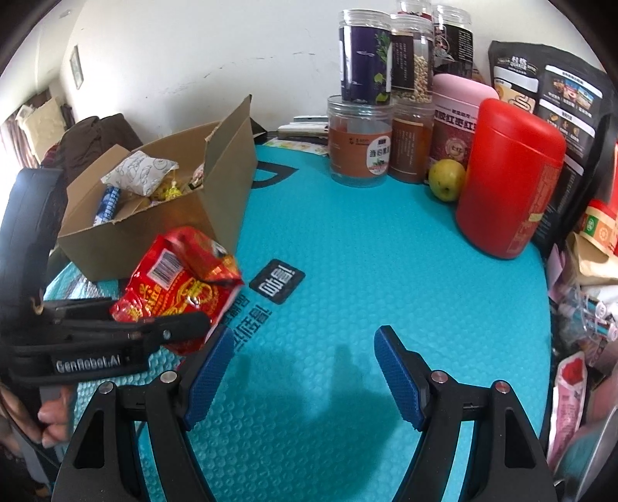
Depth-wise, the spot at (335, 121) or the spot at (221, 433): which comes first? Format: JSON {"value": "spot at (221, 433)"}
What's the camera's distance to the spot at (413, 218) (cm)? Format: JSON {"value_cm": 24}
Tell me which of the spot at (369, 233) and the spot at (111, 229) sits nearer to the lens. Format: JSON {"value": "spot at (111, 229)"}
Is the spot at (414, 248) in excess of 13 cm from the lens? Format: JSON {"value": true}
